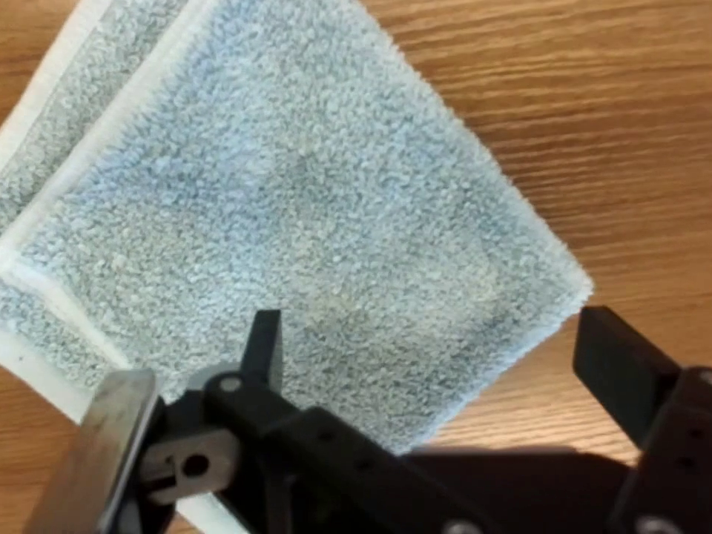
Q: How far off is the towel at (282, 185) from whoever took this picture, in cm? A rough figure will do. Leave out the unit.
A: 18
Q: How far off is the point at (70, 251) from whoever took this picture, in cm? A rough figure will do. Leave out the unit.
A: 18
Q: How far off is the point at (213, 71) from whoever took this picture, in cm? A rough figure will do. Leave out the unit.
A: 17
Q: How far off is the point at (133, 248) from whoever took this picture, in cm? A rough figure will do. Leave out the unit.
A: 19
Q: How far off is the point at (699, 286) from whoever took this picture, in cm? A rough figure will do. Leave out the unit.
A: 21
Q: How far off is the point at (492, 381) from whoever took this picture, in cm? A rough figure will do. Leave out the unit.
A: 21
